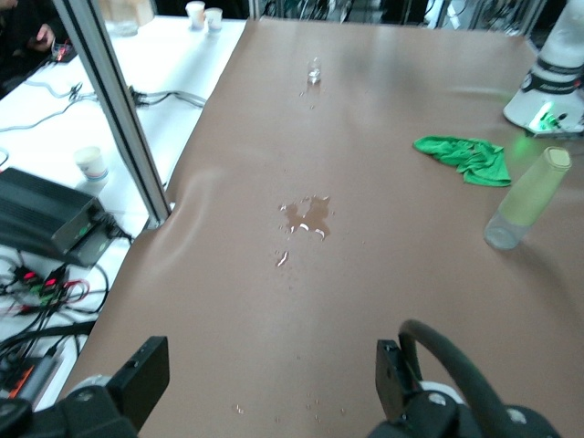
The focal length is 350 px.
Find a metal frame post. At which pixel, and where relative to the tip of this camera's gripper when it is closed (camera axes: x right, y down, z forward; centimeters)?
(115, 109), offset (-28.5, -24.8, 41.4)

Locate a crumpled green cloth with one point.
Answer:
(464,155)

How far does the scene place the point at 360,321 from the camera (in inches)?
26.08

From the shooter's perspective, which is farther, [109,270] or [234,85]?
[234,85]

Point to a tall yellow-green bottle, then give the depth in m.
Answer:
[525, 196], 0.669 m

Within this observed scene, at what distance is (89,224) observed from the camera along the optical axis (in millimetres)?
712

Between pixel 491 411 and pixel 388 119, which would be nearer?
pixel 491 411

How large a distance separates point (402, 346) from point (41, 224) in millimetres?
733

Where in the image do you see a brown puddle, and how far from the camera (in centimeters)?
[318, 214], 83.4 centimeters

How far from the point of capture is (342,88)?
1204mm

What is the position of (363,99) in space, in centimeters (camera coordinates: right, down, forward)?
(22.7, -40.9, 116.6)

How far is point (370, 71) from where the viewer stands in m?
1.286

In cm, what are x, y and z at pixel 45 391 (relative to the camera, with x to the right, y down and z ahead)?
(-41.0, 27.8, 57.6)

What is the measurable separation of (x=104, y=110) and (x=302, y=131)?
0.576 metres

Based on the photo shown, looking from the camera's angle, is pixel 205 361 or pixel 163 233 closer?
pixel 205 361

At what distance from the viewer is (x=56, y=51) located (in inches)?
52.69

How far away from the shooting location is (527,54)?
4.543 feet

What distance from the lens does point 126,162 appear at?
0.671 metres

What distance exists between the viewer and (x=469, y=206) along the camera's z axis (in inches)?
33.66

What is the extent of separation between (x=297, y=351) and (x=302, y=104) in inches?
31.38

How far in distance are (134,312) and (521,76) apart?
1.458 m
